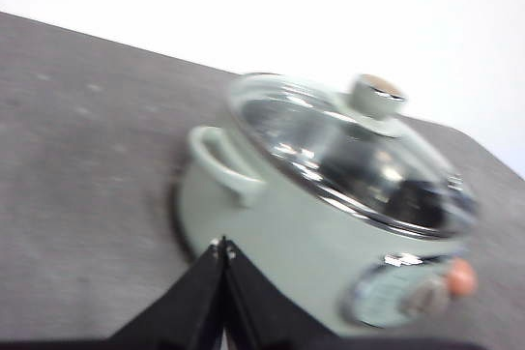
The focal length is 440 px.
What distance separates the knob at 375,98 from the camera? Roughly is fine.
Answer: 35 cm.
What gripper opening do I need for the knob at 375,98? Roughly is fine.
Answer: 4 cm.
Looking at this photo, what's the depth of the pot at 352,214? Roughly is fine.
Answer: 28 cm.
